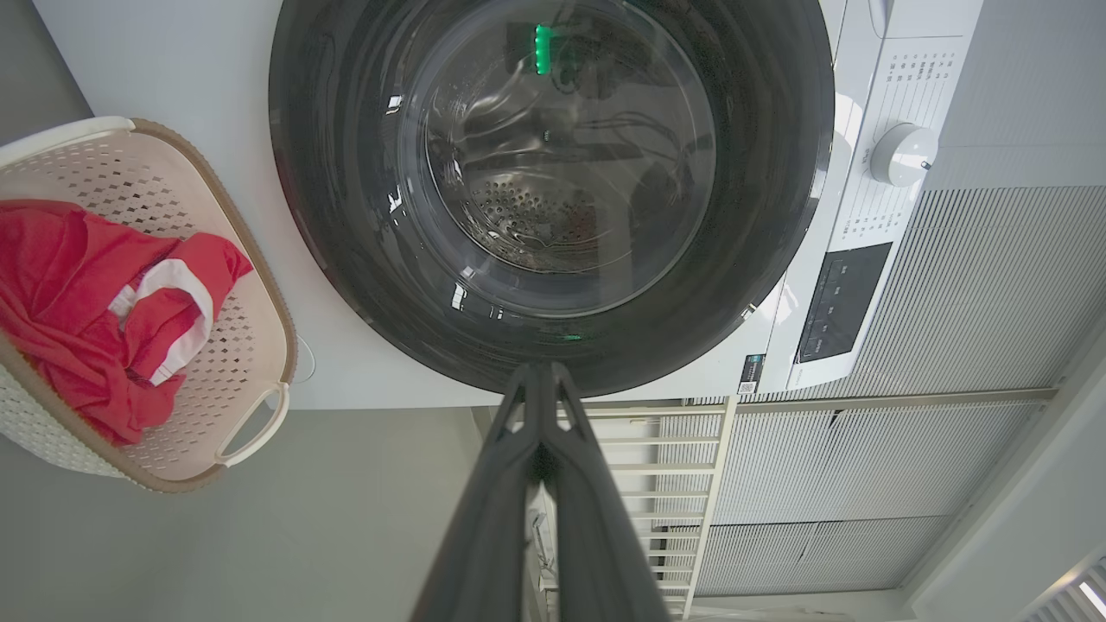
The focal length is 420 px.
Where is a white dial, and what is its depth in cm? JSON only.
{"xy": [904, 154], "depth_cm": 36.7}
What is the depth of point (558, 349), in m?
0.512
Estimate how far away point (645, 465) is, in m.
1.910
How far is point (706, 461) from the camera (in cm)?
188.7
